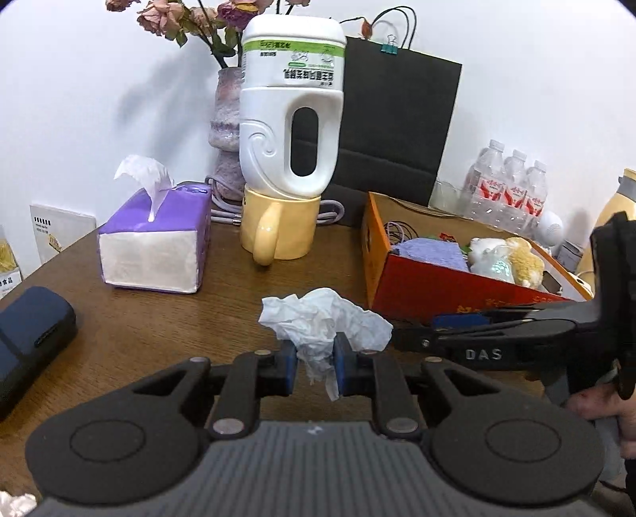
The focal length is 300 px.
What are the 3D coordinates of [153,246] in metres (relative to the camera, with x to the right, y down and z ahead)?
(-0.141, -0.018, 0.229)

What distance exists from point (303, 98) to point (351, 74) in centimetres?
19.7

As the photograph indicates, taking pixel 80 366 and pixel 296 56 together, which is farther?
pixel 296 56

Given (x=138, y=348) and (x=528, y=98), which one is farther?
(x=528, y=98)

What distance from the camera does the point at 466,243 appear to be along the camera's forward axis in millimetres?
468

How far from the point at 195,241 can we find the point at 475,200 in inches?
20.38

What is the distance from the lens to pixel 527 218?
0.52 metres

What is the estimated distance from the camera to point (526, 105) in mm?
446

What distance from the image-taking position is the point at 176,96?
517mm

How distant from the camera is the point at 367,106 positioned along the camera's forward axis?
1.382 ft

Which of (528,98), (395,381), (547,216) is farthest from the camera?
(547,216)

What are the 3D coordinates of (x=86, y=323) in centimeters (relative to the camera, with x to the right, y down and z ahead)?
(-20.0, 4.9, 19.7)

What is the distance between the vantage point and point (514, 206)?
1.670 ft

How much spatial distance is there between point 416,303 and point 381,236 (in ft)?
0.24

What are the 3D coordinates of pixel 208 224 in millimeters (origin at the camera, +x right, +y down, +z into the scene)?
(-122, -48, 318)

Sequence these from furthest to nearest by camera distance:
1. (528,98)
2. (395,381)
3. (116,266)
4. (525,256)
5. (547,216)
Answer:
(547,216)
(528,98)
(525,256)
(116,266)
(395,381)

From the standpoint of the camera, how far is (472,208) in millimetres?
532

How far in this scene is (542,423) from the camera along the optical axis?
0.159 feet

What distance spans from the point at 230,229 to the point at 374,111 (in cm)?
28.9

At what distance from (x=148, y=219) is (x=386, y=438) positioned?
252mm

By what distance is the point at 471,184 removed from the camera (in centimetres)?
52.9

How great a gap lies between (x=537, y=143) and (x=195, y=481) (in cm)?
74.2

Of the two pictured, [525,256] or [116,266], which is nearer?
[116,266]
